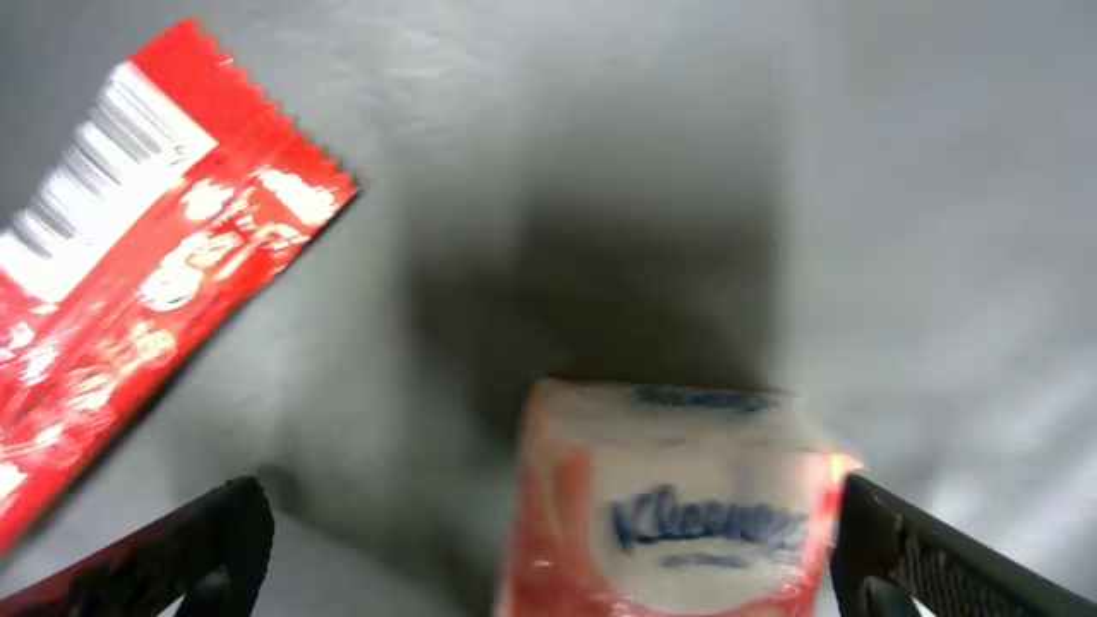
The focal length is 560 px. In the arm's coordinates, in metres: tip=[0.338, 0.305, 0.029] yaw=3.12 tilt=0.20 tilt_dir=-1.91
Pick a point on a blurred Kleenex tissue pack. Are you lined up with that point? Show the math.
Blurred Kleenex tissue pack: pixel (688, 513)
Going straight down, the gripper lands at: (545, 506)
Error right in the picture ~ 0.019 m
Error up in the picture ~ 0.012 m
Picture right, in the arm's axes = (cos(yaw), sin(yaw)) = (cos(3.12), sin(3.12)) = (-1.000, 0.022)
Picture up, in the arm's axes = (-sin(yaw), cos(yaw)) = (-0.022, -1.000)
Move = error right * picture right + error up * picture up = 0.019 * (-1.000, 0.022) + 0.012 * (-0.022, -1.000) = (-0.019, -0.012) m
New position = tip + move = (0.338, 0.305) + (-0.019, -0.012) = (0.319, 0.293) m
Distance to move = sqrt((-0.019)**2 + (-0.012)**2) = 0.022 m
Lined up (within 0.02 m)? 0.022 >= 0.02, so no
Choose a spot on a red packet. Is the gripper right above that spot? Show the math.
Red packet: pixel (139, 257)
Going straight down, the gripper lands at: (545, 506)
Error right in the picture ~ -0.061 m
Error up in the picture ~ 0.044 m
Picture right, in the arm's axes = (cos(yaw), sin(yaw)) = (cos(3.12), sin(3.12)) = (-1.000, 0.022)
Picture up, in the arm's axes = (-sin(yaw), cos(yaw)) = (-0.022, -1.000)
Move = error right * picture right + error up * picture up = -0.061 * (-1.000, 0.022) + 0.044 * (-0.022, -1.000) = (0.060, -0.045) m
New position = tip + move = (0.338, 0.305) + (0.060, -0.045) = (0.398, 0.260) m
Distance to move = sqrt(0.060**2 + (-0.045)**2) = 0.075 m
Lined up (within 0.02 m)? 0.075 >= 0.02, so no
